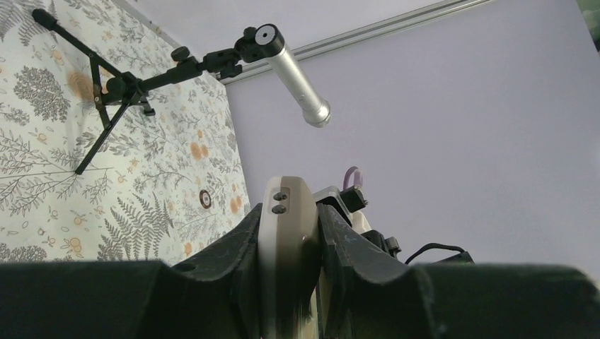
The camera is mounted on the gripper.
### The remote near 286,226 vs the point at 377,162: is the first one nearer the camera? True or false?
true

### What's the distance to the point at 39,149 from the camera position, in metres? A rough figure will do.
0.31 m, roughly.

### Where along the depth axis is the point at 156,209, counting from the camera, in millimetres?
Maybe 471 mm.

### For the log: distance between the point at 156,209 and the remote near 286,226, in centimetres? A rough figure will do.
Best guess: 43 cm.

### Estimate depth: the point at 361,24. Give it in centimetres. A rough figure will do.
Maybe 82 cm.

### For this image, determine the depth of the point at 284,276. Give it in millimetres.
94 mm from the camera.

